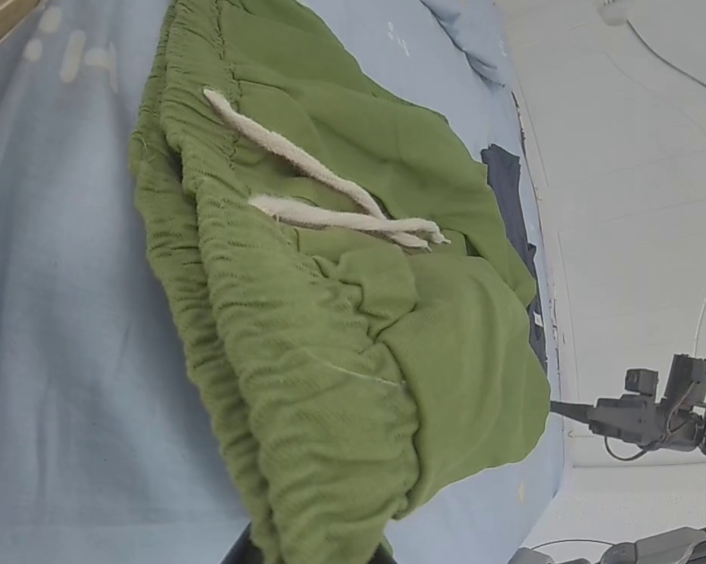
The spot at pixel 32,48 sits 11cm from the camera.
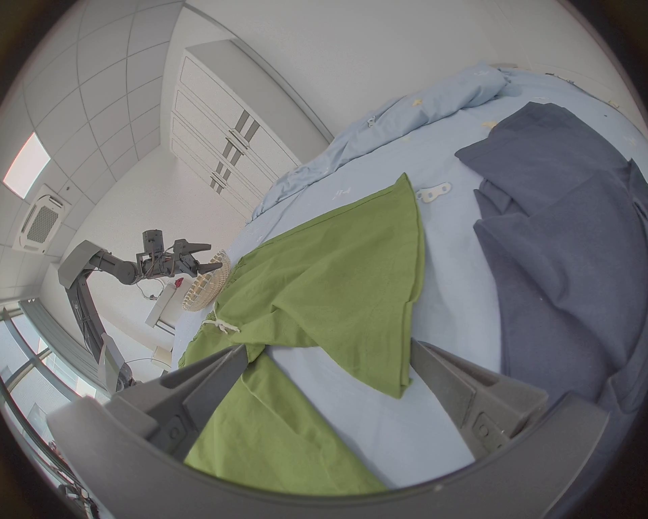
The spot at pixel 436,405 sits 7cm from the camera.
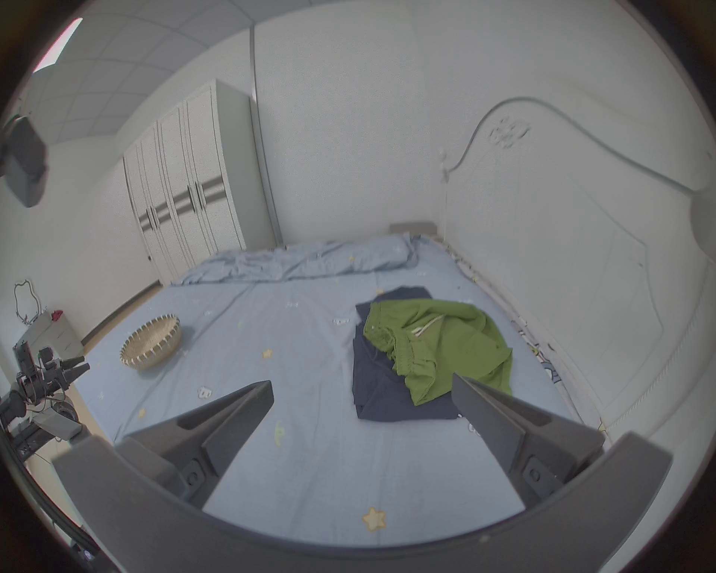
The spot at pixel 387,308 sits 55cm from the camera.
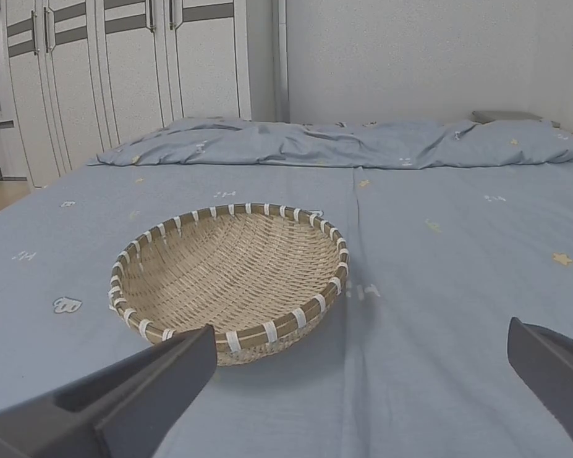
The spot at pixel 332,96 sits 174cm from the camera.
